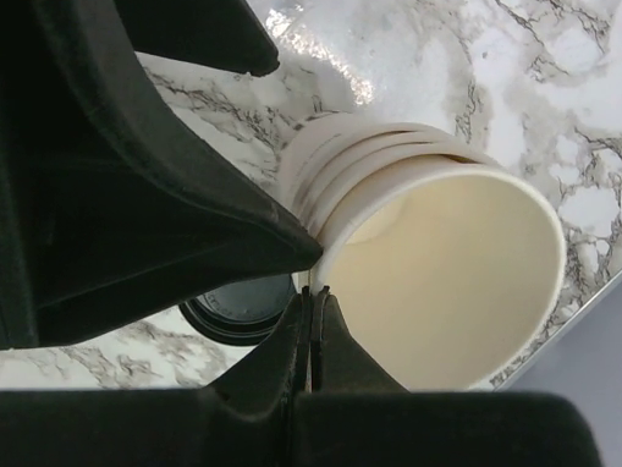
Is it the point at (x=116, y=144) or the point at (x=496, y=42) that's farther from the camera? Tell me briefly. Answer: The point at (x=496, y=42) is the more distant one.
I'm trying to tell which is farther from the camera, the point at (x=618, y=415) or the point at (x=358, y=440). Tell me briefly. Answer: The point at (x=618, y=415) lies farther out.
Farther one, the point at (x=605, y=411) or the point at (x=495, y=439)? Tell me briefly. Answer: The point at (x=605, y=411) is the more distant one.
Depth of the point at (x=578, y=197) from the viewer? I need it in inches. Tell me briefly. Answer: About 14.1 inches from the camera.
The point at (x=496, y=42) is how far from the point at (x=116, y=144)? I need it in inches. Tell me briefly. Answer: Around 11.7 inches, point to point.
